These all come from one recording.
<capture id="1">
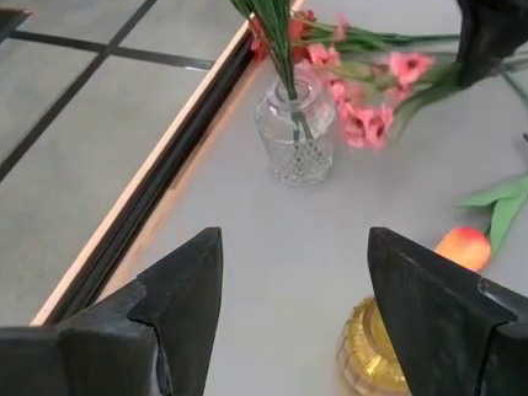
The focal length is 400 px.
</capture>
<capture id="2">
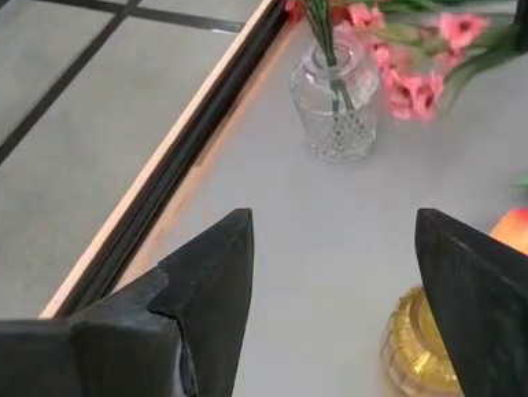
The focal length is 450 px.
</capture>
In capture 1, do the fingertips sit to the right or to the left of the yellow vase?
left
